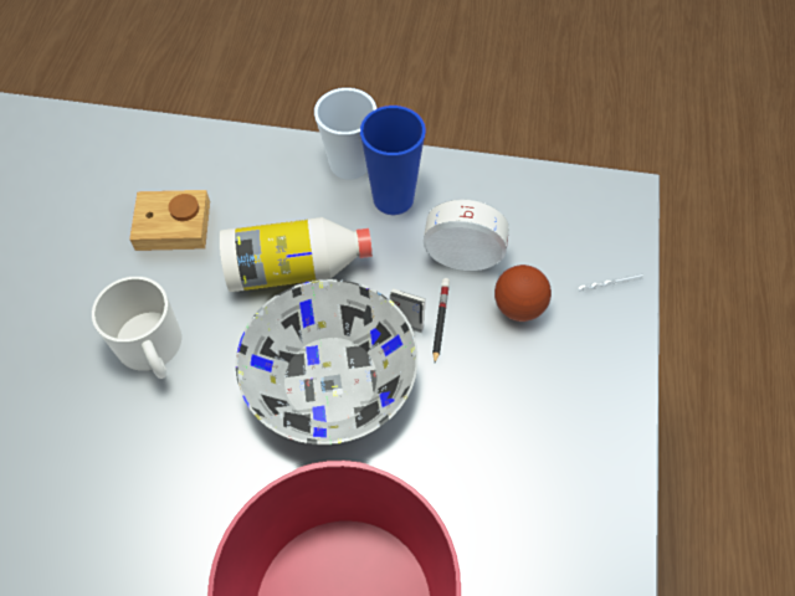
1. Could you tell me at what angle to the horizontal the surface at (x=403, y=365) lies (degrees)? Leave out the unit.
52
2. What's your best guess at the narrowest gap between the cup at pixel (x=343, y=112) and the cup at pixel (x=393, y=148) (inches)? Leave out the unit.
0.3
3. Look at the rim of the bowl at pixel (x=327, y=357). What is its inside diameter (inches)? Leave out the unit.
6.5
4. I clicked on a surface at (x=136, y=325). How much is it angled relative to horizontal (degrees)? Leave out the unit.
1
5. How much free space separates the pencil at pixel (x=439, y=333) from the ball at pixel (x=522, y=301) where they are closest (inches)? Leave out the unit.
1.9
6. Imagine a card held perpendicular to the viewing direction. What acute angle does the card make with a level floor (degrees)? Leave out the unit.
30
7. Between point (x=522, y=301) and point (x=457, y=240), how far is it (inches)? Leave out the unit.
3.5
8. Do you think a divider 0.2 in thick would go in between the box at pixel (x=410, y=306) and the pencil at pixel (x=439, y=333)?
Yes
